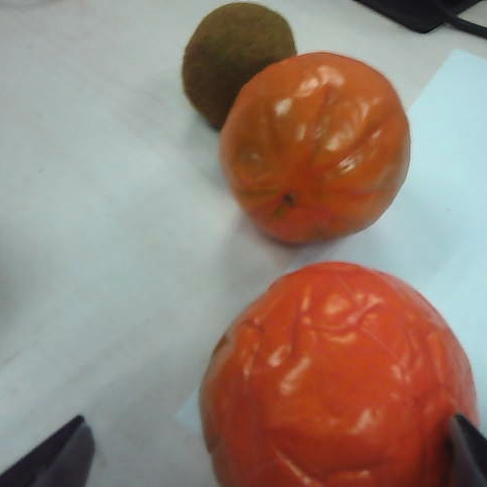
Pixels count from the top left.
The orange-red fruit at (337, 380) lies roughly 1.6 centimetres from the fingertips.
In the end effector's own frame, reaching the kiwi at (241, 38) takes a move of 2.9 centimetres to the left, 4.8 centimetres up and 18.2 centimetres forward.
